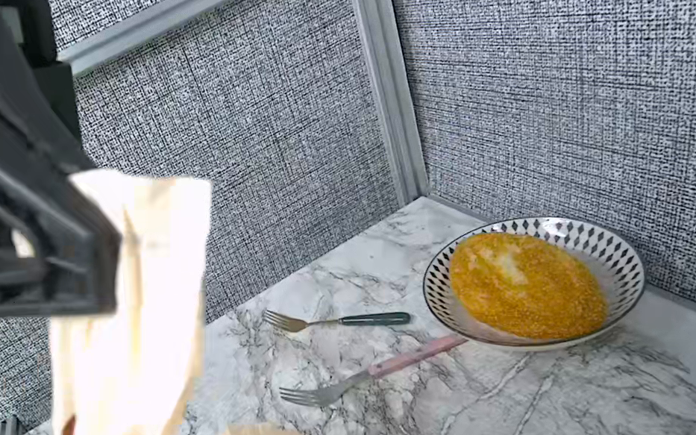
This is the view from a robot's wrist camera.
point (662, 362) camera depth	51.7cm
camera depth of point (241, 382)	62.4cm
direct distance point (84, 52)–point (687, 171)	65.2cm
